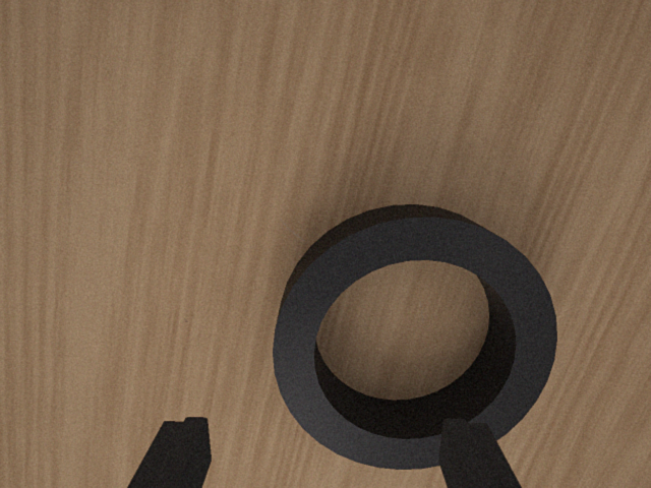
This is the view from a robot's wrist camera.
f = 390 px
distance from fingertips to the spot at pixel (15, 173)?
1: 96 millimetres
2: 62 millimetres
3: 230 millimetres
4: 149 millimetres
Answer: 4
distance from fingertips to the roll of tape near (416, 420)?
1: 487 millimetres
2: 78 millimetres
3: 144 millimetres
4: 265 millimetres
Answer: 2
distance from fingertips to the spot at pixel (565, 449)?
1: 304 millimetres
2: 153 millimetres
Answer: 2
distance from fingertips to the spot at pixel (602, 172)?
1: 97 millimetres
2: 144 millimetres
3: 65 millimetres
4: 213 millimetres
Answer: 2
